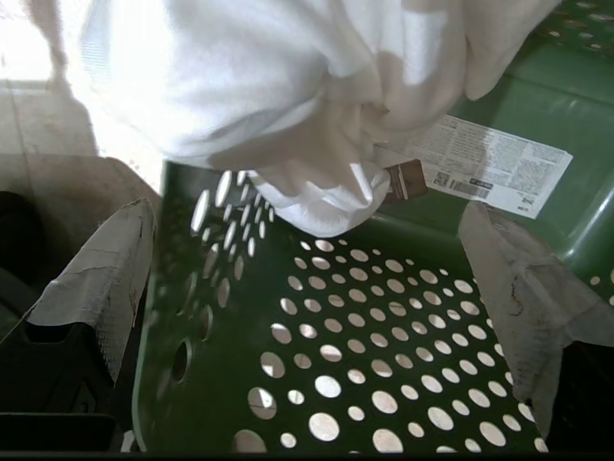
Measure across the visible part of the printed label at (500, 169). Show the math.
Physical span ≈ 14.2 cm
Edges: (409, 142), (554, 186)
Span in the image = √((554 - 409)² + (186 - 142)²) = 152 px
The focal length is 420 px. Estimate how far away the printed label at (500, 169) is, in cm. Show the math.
Distance = focal length · physical span / span in the image = 420 · 14.2 / 152 = 39.2 cm
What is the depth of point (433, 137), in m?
0.379
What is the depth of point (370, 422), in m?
0.254
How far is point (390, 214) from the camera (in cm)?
41.0
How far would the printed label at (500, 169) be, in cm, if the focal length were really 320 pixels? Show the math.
Distance = focal length · physical span / span in the image = 320 · 14.2 / 152 = 29.9 cm
